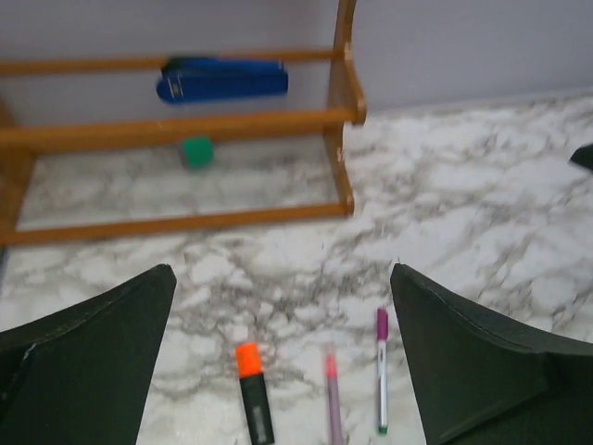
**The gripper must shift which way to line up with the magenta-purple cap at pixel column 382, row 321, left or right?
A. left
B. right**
B

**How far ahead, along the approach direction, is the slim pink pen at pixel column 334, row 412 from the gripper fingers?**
1.7 cm

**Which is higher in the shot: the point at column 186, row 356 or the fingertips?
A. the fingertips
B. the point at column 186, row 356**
A

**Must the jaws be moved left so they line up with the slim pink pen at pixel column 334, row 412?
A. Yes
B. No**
B

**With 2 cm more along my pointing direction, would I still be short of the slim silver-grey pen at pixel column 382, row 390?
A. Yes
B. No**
A

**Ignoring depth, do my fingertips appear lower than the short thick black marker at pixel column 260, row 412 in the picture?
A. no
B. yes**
A

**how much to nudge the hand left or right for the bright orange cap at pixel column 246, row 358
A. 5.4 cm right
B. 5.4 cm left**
B

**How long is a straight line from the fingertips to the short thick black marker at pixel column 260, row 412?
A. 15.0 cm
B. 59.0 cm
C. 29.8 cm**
C

